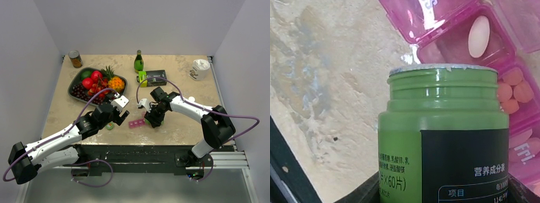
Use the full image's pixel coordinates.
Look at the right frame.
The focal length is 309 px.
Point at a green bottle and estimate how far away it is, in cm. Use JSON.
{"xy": [441, 182], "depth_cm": 9.4}
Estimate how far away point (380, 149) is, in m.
0.106
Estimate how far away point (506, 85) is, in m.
0.139
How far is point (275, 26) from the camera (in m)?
0.170
